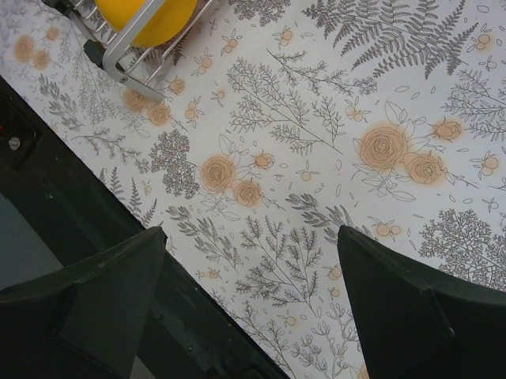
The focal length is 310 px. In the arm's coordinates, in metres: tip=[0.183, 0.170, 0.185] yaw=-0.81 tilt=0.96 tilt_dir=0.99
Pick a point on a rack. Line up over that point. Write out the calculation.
Rack: pixel (107, 49)
Where the gripper would land: (305, 221)
Error right in the image ≈ -0.158 m
Error up in the image ≈ 0.155 m
Image right, in the arm's axes = (cos(yaw), sin(yaw)) = (cos(-0.81), sin(-0.81)) = (0.689, -0.724)
Image up, in the arm's axes = (-sin(yaw), cos(yaw)) = (0.724, 0.689)
Move = error right · image right + error up · image up = -0.158 · (0.689, -0.724) + 0.155 · (0.724, 0.689) = (0.003, 0.221) m
Target = tip + move = (0.183, 0.170) + (0.003, 0.221) = (0.186, 0.391) m
Distance to move = √(0.003² + 0.221²) = 0.221 m
Lined up before moving (within 0.02 m)? 0.221 ≥ 0.02, so no
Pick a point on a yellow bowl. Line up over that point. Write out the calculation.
Yellow bowl: pixel (175, 13)
Where the gripper would land: (305, 221)
Error right in the image ≈ -0.108 m
Error up in the image ≈ 0.194 m
Image right, in the arm's axes = (cos(yaw), sin(yaw)) = (cos(-0.81), sin(-0.81)) = (0.689, -0.724)
Image up, in the arm's axes = (-sin(yaw), cos(yaw)) = (0.724, 0.689)
Move = error right · image right + error up · image up = -0.108 · (0.689, -0.724) + 0.194 · (0.724, 0.689) = (0.066, 0.212) m
Target = tip + move = (0.183, 0.170) + (0.066, 0.212) = (0.249, 0.382) m
Distance to move = √(0.066² + 0.212²) = 0.222 m
Lined up before moving (within 0.02 m)? 0.222 ≥ 0.02, so no
